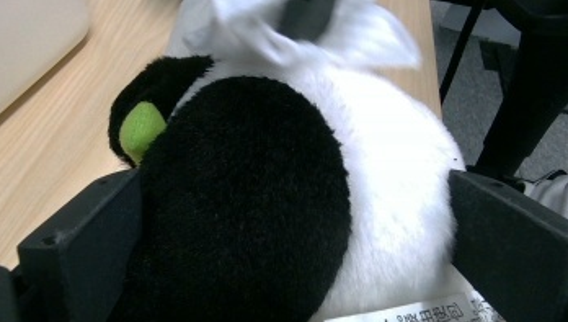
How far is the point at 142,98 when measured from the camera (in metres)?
0.101

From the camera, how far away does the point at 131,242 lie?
77 millimetres

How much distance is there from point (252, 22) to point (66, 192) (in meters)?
0.204

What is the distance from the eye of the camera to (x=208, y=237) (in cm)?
7.7

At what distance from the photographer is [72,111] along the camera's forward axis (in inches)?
10.43

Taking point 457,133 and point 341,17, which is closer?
point 341,17

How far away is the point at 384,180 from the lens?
8.8 cm

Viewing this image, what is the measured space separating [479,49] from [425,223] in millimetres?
1550

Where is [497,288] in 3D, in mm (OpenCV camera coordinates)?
(43, 26, 75)

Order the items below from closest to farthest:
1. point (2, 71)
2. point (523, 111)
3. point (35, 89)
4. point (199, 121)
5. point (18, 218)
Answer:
point (199, 121)
point (18, 218)
point (2, 71)
point (35, 89)
point (523, 111)

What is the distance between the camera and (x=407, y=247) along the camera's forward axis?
0.082 m

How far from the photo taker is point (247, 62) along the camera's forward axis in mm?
93

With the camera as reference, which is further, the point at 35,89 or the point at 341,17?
the point at 35,89

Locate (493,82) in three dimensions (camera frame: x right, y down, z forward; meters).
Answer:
(0.736, -0.276, 1.293)

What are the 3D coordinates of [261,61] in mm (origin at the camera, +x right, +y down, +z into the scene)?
(-6, -25, 90)

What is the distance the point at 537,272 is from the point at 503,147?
50.8 cm

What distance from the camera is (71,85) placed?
28.0 centimetres

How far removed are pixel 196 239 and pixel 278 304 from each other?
0.022m

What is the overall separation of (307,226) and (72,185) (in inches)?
8.40

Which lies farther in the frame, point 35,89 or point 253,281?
point 35,89

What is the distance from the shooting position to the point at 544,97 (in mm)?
425

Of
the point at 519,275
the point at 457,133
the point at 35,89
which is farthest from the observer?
the point at 457,133

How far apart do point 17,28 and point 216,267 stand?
26.6cm
